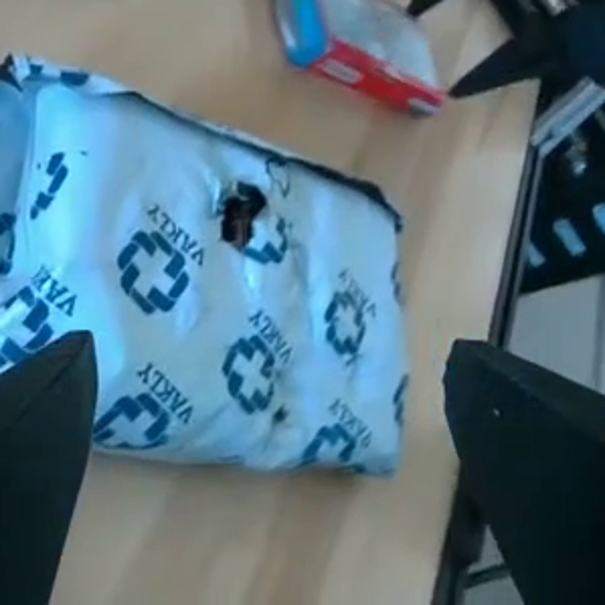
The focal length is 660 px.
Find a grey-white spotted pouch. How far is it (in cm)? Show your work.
Position in the image: (164, 332)
Edge pixels: (151, 458), (218, 125)
Size in the image = sqrt((218 - 151)^2 + (458 - 125)^2) = 340 px
True size ≈ 11.6 cm
Distance from the camera = focal length * true size / size in the image = 660 * 11.6 / 340 = 22.5 cm
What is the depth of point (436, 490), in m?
0.34
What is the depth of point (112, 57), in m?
0.29
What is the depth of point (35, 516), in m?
0.08
